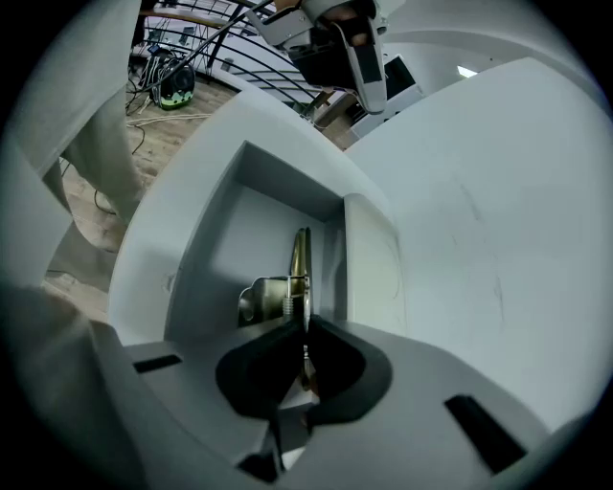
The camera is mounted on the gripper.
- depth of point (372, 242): 17 centimetres
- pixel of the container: (251, 231)
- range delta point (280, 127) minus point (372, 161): -47 centimetres
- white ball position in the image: no white ball in view
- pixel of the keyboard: can't see any keyboard
